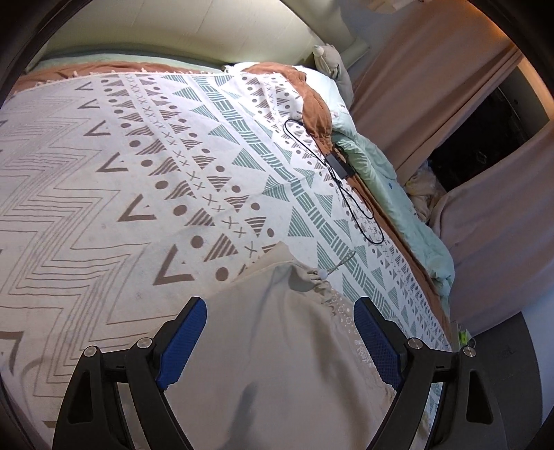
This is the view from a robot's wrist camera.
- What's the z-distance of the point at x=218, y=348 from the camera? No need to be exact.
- 7 in
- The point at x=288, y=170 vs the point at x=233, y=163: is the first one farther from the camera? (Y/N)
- Y
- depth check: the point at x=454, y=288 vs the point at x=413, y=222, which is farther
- the point at x=454, y=288
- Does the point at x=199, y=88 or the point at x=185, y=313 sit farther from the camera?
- the point at x=199, y=88
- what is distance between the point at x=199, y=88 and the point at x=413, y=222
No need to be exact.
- 47 in
